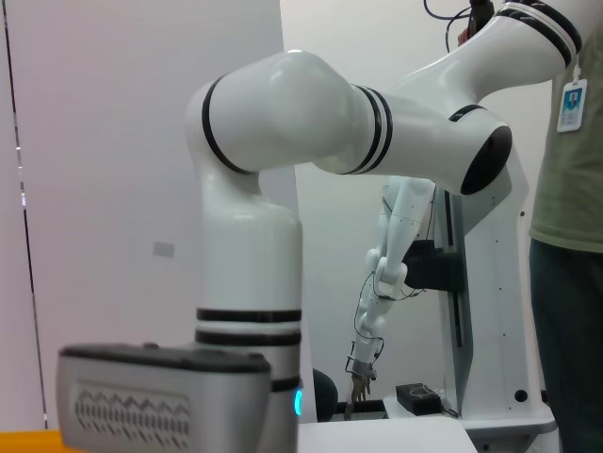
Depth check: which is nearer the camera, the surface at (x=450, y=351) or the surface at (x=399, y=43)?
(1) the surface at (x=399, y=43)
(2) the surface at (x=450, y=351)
2
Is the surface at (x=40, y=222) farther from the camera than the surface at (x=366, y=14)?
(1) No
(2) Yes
1
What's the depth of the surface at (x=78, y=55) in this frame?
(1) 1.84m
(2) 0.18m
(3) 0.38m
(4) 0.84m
4
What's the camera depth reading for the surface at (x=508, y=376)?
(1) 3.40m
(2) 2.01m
2
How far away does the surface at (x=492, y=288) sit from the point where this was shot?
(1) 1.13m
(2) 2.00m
2
